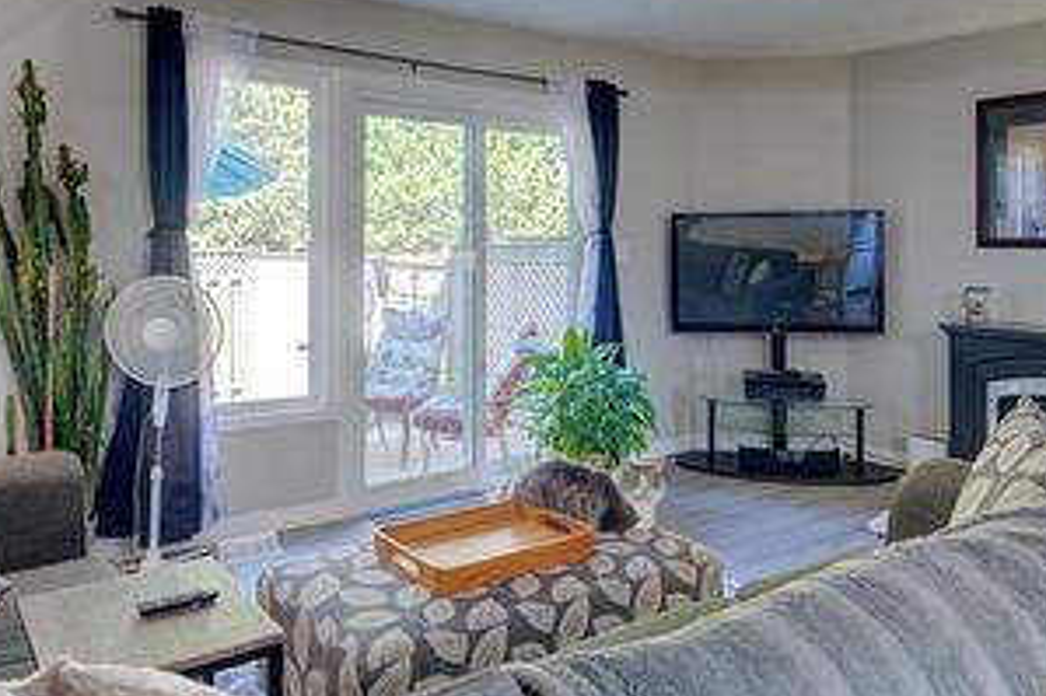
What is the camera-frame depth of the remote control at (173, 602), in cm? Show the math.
Edge pixels: (136, 610), (220, 593)
Real span parallel to the image plane ≈ 18.3 cm
Span in the image = √((220 − 136)² + (610 − 593)²) = 86 px
Focal length ≈ 850 px
Depth = focal length × real span / span in the image = 850 × 18.3 / 86 = 180.9 cm
